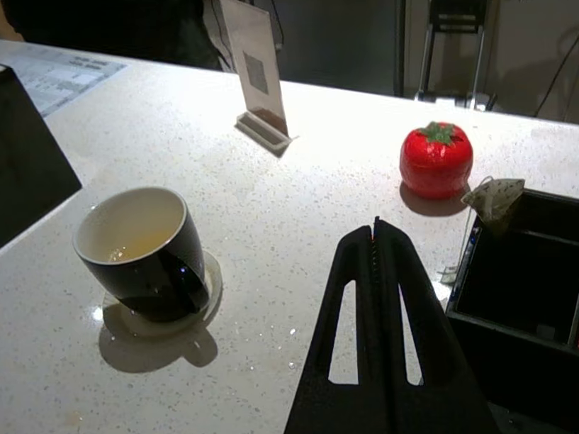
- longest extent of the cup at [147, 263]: 11.6 cm
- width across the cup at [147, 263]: 8.3 cm
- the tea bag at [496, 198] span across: 3.9 cm
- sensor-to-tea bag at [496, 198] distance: 31.9 cm
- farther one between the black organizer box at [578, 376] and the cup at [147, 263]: the cup
